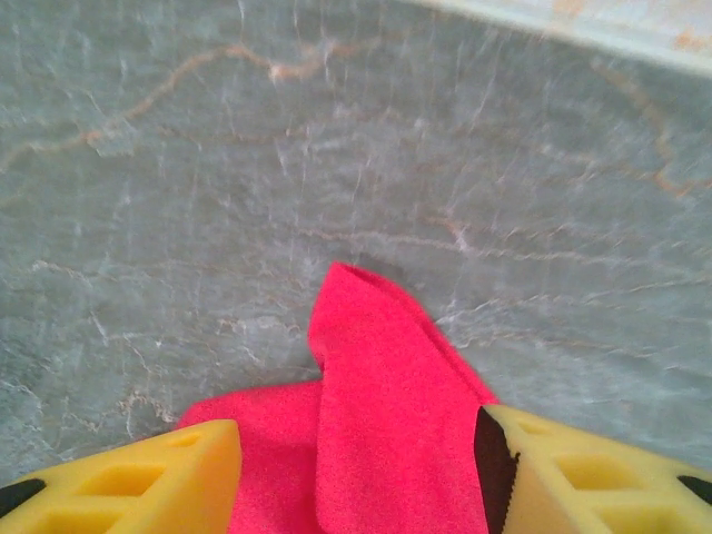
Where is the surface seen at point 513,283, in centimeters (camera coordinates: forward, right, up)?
(17.6, 6.6, -0.6)

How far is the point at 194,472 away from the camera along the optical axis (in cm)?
7.0

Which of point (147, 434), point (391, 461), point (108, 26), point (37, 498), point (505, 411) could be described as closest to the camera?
point (37, 498)

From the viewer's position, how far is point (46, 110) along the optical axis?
0.22 m

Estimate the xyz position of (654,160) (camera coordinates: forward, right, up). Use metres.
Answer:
(0.177, 0.124, 0.044)

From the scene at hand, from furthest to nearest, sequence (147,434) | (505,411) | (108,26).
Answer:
(108,26) > (147,434) > (505,411)

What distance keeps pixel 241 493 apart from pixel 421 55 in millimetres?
198

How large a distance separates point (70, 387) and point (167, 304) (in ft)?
0.19

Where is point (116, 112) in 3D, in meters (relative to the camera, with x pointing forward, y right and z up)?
(0.213, -0.115, 0.076)

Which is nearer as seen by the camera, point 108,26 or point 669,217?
point 669,217

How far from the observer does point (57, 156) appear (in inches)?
8.38

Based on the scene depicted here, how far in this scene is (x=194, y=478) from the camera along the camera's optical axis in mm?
70

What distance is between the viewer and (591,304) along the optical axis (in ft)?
0.56

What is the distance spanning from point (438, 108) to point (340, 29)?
2.44 inches

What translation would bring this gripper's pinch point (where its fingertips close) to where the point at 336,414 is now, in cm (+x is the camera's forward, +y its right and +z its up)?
(7.2, -0.6, -2.1)

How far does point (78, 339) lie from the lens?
0.20m

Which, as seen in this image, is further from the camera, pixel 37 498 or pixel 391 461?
pixel 391 461

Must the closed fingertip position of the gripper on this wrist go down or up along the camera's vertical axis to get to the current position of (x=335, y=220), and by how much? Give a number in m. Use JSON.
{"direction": "up", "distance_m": 0.055}

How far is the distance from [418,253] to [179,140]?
12.4 cm

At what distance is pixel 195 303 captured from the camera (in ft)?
0.63

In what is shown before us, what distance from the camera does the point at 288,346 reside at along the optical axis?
183mm

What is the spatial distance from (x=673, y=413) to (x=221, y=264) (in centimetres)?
18.8

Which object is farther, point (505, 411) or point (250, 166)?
point (250, 166)

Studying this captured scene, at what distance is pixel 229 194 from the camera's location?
0.20 meters

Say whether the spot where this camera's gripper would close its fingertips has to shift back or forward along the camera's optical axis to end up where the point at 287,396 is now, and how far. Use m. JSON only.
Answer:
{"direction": "forward", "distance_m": 0.081}

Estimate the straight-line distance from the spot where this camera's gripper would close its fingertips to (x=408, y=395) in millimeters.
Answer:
81

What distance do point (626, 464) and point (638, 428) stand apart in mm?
119
